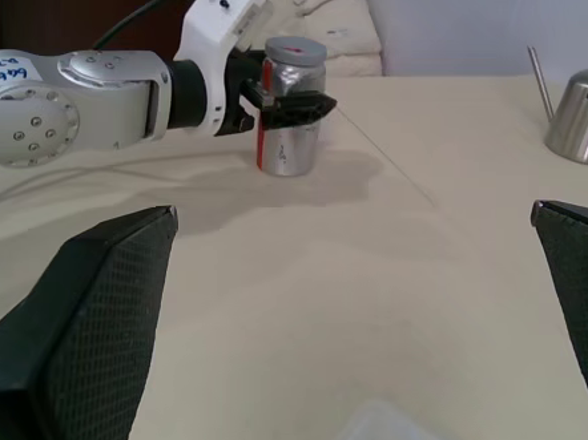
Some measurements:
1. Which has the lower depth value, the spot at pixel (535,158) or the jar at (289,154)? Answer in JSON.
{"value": "jar at (289,154)"}
